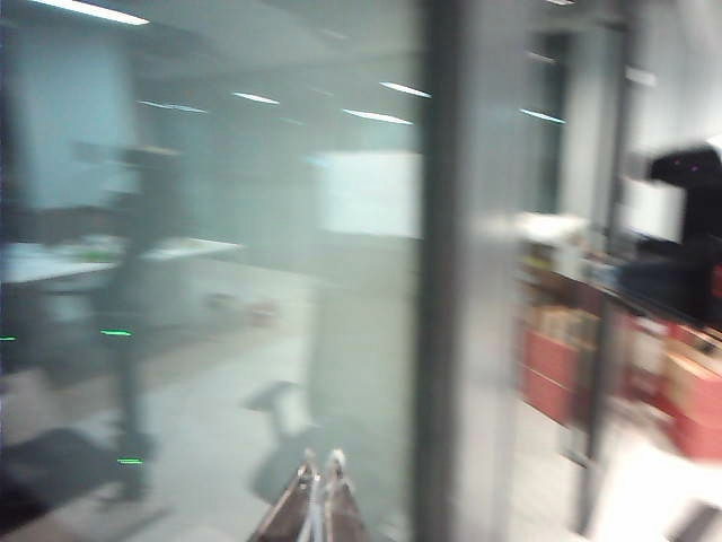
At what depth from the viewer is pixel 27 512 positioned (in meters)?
1.036

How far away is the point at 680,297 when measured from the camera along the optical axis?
1.092ft

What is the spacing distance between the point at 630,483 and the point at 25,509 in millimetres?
2360

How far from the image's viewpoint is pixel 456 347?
78.2 cm

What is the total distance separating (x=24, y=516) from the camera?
1.022m

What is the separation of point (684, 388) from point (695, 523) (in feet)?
5.278

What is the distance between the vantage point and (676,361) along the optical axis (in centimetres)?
268.1

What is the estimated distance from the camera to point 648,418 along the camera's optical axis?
299.8 cm

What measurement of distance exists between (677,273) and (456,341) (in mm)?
460

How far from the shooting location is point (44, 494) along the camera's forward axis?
1.084 meters

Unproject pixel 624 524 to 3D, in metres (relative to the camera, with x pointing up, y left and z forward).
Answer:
(-1.020, -1.026, 2.079)

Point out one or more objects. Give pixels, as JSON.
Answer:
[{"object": "glass", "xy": [225, 282]}, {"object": "dark upright frame post", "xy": [439, 271]}]

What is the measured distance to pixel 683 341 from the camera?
278.7 centimetres

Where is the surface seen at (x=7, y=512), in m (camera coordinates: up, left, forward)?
(-0.473, 0.717, 1.003)
